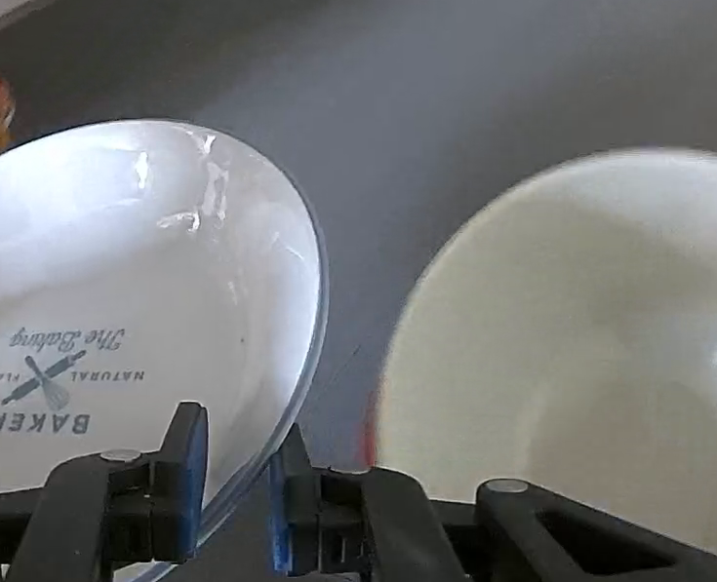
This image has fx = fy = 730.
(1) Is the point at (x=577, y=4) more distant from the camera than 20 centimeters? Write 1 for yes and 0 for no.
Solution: 1
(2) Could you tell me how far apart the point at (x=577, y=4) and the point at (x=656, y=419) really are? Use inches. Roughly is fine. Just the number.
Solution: 11
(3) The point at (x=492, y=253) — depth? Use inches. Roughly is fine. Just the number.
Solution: 8
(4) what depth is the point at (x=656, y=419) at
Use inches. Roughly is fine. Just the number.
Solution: 9
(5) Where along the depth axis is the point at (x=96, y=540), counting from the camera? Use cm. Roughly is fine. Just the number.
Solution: 7
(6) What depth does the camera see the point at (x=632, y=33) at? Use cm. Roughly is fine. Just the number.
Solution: 39
